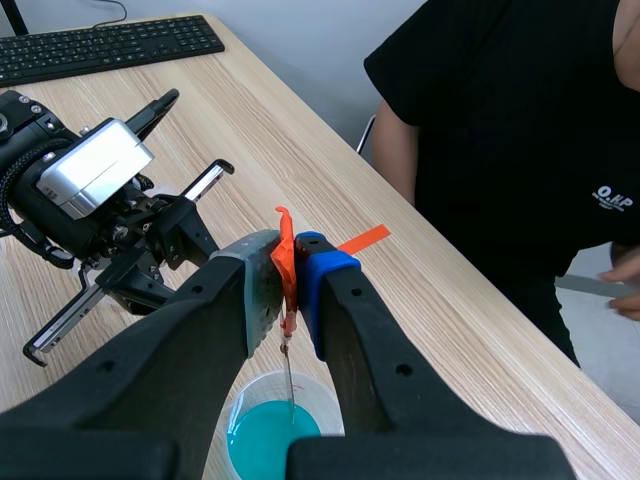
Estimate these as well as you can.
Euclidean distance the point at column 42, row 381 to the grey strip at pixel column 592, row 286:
156.1cm
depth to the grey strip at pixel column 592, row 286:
135.7cm
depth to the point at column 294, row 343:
42.2cm
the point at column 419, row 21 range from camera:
54.5cm
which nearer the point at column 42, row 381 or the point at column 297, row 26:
The point at column 42, row 381
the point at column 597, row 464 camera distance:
39.3cm
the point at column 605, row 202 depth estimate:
52.9cm
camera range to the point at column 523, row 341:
46.6cm
